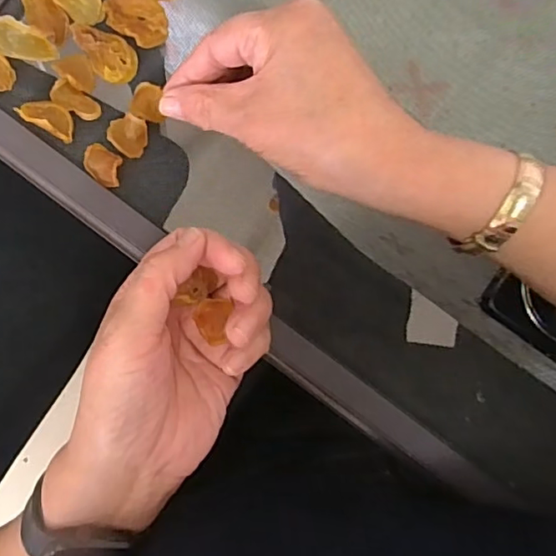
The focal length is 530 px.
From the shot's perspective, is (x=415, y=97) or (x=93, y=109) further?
(x=415, y=97)

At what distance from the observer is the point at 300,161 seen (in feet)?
0.789

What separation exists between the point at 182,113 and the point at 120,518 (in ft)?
0.652

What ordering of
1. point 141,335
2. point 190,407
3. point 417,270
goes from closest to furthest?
point 141,335 → point 190,407 → point 417,270

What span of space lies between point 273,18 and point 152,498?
22.2 centimetres

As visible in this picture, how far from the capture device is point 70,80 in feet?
0.877

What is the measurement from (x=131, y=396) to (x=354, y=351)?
0.481 meters

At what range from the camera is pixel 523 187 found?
0.238 meters

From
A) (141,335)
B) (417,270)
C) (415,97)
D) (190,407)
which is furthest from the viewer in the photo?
(417,270)

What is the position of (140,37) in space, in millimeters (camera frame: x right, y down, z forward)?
(-78, -135, 282)

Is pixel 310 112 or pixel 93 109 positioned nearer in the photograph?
pixel 310 112

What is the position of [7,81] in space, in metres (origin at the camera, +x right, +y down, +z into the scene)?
(-0.149, -0.108, 0.261)

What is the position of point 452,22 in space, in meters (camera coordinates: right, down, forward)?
(0.098, -0.152, 0.336)

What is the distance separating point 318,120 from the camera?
0.231m

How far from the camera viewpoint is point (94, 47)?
27.2cm

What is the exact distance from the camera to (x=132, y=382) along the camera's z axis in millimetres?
216

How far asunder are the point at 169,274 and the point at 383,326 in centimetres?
45.5

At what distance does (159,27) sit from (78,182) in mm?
99

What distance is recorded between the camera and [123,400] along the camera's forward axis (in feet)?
0.709

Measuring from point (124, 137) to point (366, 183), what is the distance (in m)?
0.131

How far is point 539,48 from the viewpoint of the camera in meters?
0.347

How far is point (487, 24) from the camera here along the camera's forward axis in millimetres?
341
